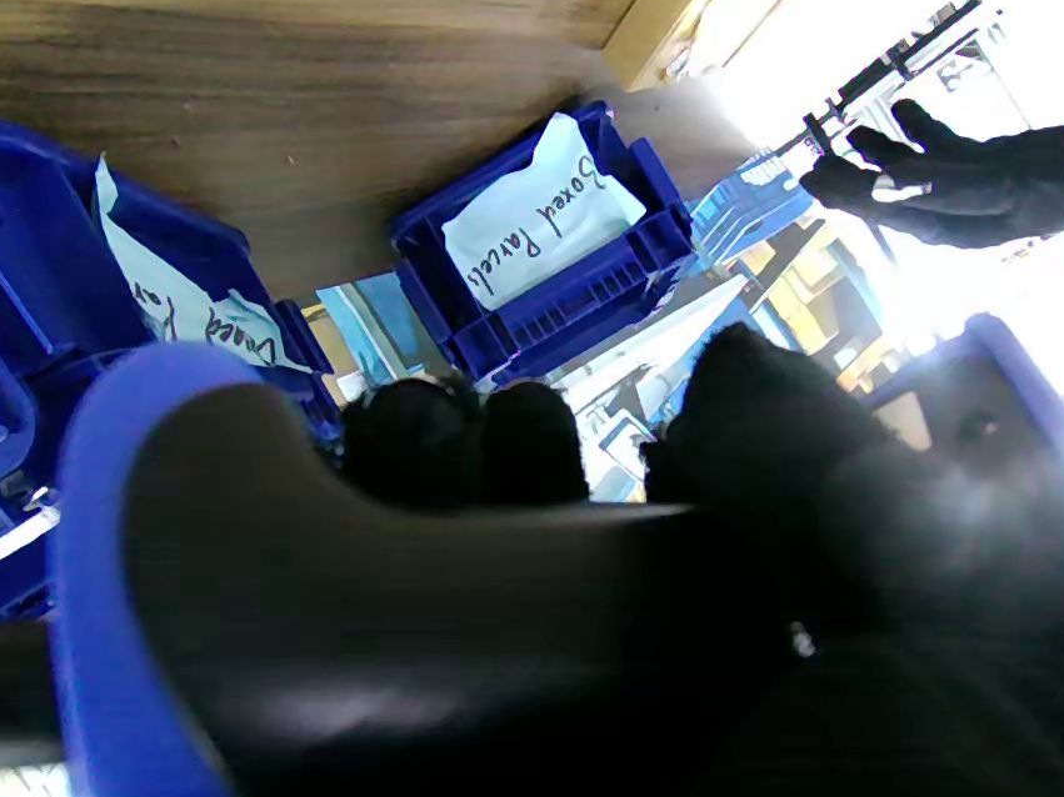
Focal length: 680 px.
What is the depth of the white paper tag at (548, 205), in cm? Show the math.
Real size ≈ 12.3 cm
Opposite edges: (462, 275), (596, 168)
Apparent size = √((596 − 462)² + (275 − 168)²) = 171 px
Depth = focal length × real size ÷ apparent size = 680 × 12.3 ÷ 171 = 48.9 cm
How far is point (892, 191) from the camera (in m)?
0.418
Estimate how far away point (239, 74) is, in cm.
30.4
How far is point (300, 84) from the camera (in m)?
0.333
